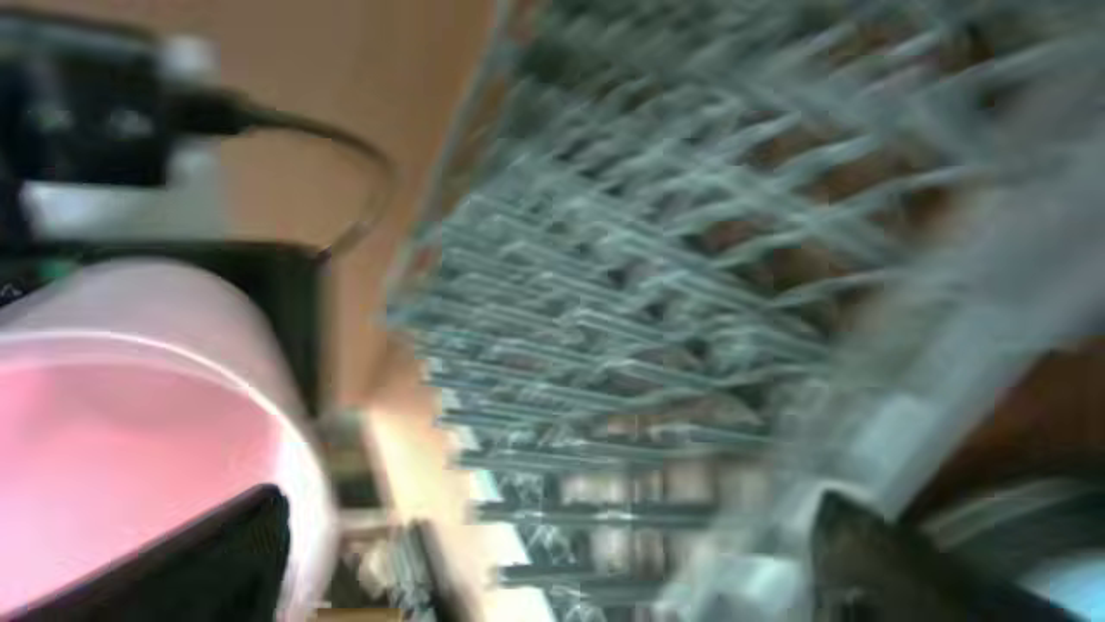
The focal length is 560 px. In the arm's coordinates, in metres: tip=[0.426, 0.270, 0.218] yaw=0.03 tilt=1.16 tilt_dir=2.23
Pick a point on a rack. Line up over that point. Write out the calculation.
Rack: at (693, 311)
Where the gripper would land: (1006, 535)
Error right in the image ≈ -0.132 m
Error up in the image ≈ 0.137 m
Image right, in the arm's axes = (cos(yaw), sin(yaw)) = (cos(0.03), sin(0.03)) = (1.000, 0.030)
Image up, in the arm's axes = (-sin(yaw), cos(yaw)) = (-0.030, 1.000)
Move = error right * image right + error up * image up = -0.132 * (1.000, 0.030) + 0.137 * (-0.030, 1.000) = (-0.136, 0.133) m
Target = tip + move = (0.426, 0.270) + (-0.136, 0.133) = (0.290, 0.403) m
Length of the move = sqrt((-0.136)^2 + 0.133^2) = 0.190 m
Lined up to begin with (within 0.02 m)? 0.190 >= 0.02, so no
